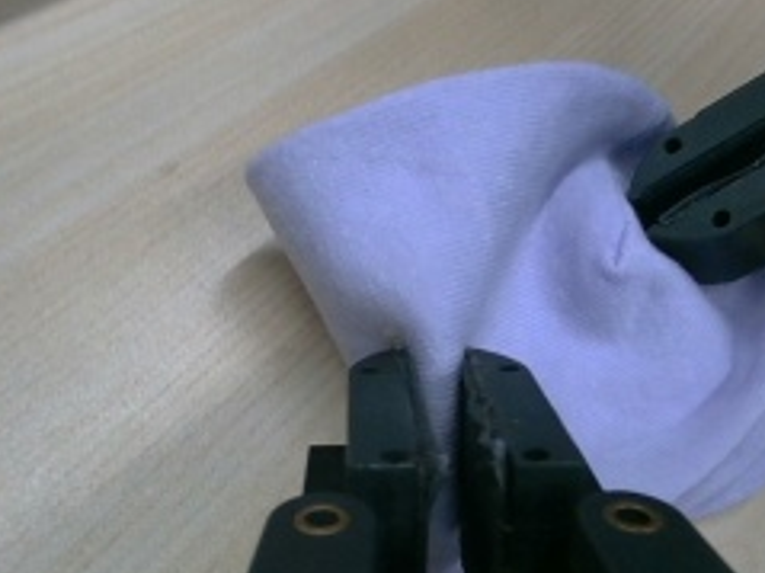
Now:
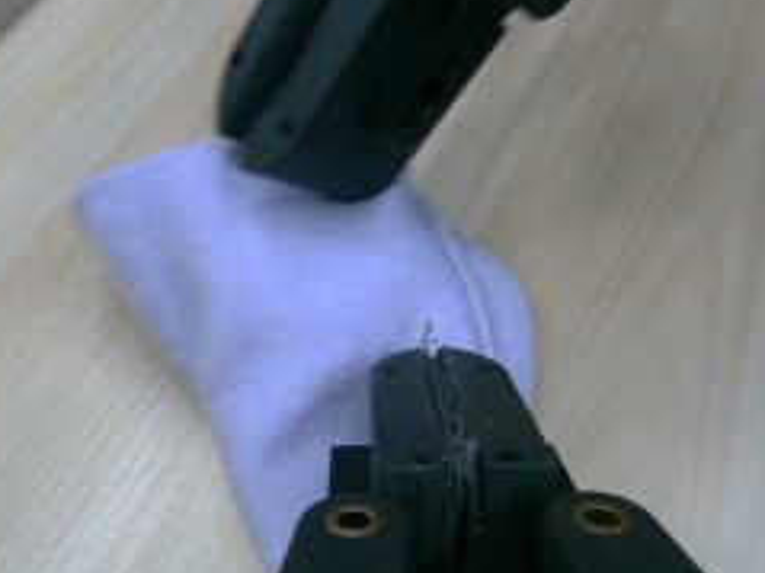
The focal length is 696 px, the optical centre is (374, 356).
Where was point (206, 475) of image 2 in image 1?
hidden
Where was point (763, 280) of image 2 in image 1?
out of view
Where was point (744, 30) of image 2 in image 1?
out of view
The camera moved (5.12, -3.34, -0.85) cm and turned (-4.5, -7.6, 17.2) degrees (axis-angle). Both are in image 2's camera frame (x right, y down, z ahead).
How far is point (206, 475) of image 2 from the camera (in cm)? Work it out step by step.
Same point in image 1: hidden, so can't triangulate
Depth by eye ≈ 12.9 cm
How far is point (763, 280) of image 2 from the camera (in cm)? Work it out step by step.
Same point in image 1: out of view, so can't triangulate
Depth by eye ≈ 15.1 cm
